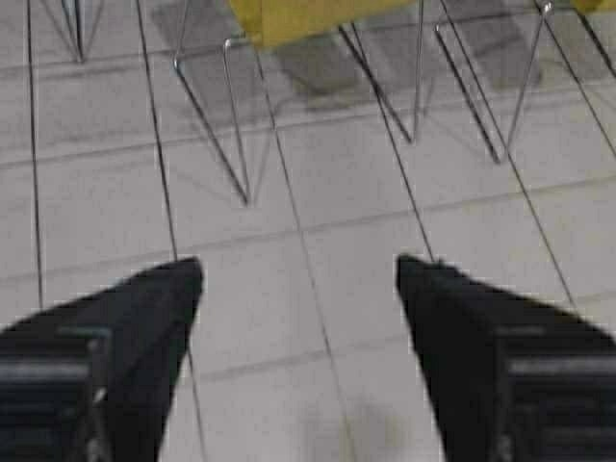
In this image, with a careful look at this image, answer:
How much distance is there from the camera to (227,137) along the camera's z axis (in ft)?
4.96

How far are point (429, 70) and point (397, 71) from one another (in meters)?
0.09

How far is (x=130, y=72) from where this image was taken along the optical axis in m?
1.56

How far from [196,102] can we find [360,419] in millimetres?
834

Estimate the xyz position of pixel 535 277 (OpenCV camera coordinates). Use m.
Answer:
(0.500, 0.064, 1.403)

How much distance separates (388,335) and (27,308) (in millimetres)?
736

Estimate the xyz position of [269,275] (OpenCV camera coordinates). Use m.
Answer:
(-0.084, 0.058, 1.368)

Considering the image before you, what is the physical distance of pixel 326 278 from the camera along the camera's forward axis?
1.38 m

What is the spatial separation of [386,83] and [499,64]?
1.045 feet

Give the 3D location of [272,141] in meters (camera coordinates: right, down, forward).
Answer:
(-0.084, -0.256, 1.517)

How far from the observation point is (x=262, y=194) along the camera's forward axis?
1451 mm

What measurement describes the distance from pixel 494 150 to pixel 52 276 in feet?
3.44

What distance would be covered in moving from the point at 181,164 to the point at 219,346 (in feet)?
1.46

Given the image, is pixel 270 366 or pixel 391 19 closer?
pixel 270 366

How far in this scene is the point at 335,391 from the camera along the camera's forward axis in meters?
1.27

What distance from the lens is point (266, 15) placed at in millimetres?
1018

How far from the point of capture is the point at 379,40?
5.517 feet

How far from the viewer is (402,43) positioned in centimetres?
168.7

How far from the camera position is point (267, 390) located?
49.61 inches
